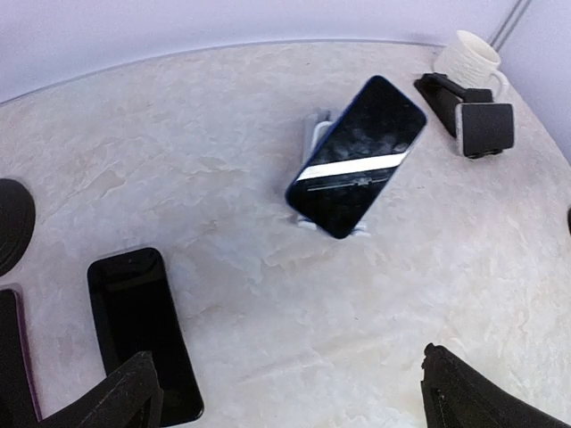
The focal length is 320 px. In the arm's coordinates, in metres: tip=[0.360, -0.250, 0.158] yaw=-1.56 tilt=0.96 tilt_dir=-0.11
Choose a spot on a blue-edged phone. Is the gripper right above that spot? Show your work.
Blue-edged phone: at (363, 147)
Where the gripper would land: (258, 370)
Gap right in the picture: about 0.085 m
Gap up in the picture: about 0.179 m
Picture right, in the arm's axes = (cos(yaw), sin(yaw)) = (cos(-1.56), sin(-1.56)) = (0.011, -1.000)
Picture up, in the arm's axes = (-sin(yaw), cos(yaw)) = (1.000, 0.011)
Move = gap right * picture right + gap up * picture up = 0.085 * (0.011, -1.000) + 0.179 * (1.000, 0.011) = (0.180, -0.083) m
Goal = tip + move = (0.360, -0.250) + (0.180, -0.083) = (0.540, -0.333) m
Distance to move = sqrt(0.180^2 + (-0.083)^2) = 0.198 m
Lined up (within 0.02 m)? 0.198 >= 0.02, so no
